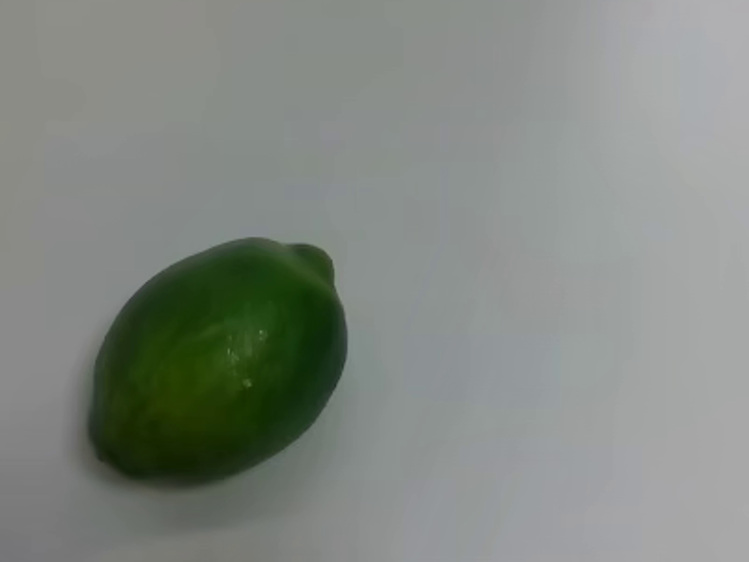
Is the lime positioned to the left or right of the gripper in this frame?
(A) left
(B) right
(A)
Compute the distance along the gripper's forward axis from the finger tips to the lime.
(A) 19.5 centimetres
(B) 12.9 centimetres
(A)
